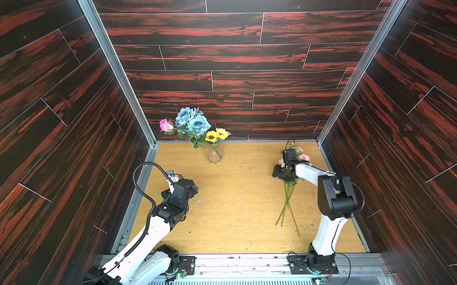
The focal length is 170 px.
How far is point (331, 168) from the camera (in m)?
1.140
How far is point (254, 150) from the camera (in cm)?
117.3
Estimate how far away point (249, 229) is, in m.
0.861
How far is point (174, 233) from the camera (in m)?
0.844
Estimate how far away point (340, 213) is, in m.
0.531
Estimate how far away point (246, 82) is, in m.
0.911
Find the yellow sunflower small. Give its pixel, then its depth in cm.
(222, 133), 96.0 cm
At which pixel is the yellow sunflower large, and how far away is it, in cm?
(211, 136), 97.4 cm
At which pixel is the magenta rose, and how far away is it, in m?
(165, 125), 0.744 m
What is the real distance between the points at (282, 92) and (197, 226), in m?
0.837
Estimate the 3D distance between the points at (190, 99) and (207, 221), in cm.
67.3
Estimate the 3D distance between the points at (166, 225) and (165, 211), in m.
0.046
